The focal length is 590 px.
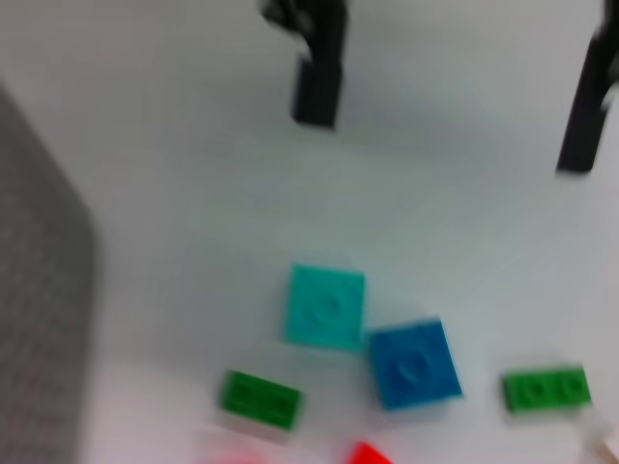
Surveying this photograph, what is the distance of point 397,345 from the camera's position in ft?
0.780

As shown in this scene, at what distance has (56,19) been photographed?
29.5 centimetres

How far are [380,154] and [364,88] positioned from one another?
0.117 ft

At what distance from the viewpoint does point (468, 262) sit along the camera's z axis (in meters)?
0.259

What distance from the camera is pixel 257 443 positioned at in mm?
234

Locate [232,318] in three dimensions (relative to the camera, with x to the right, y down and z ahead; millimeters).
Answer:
(-30, 35, 249)

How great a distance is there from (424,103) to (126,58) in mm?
146

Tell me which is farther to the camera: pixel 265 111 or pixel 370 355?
pixel 265 111

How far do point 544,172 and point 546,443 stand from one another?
0.118 m

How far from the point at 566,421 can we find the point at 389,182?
0.123 metres

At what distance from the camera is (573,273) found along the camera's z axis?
0.846 ft

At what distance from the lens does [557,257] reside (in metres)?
0.260

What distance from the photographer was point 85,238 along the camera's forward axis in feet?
0.764

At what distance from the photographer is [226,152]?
10.78 inches

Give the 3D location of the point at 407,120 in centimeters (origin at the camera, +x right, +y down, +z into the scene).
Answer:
(5.0, -5.5, 28.0)

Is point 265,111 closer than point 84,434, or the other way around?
point 84,434

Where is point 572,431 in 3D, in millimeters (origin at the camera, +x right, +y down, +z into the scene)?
(107, 78, 237)

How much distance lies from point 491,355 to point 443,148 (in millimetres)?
96

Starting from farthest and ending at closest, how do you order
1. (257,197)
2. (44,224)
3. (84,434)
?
1. (257,197)
2. (84,434)
3. (44,224)

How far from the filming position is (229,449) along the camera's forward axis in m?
0.233

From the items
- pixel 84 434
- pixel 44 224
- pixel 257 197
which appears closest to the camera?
pixel 44 224

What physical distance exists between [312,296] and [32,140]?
119 mm
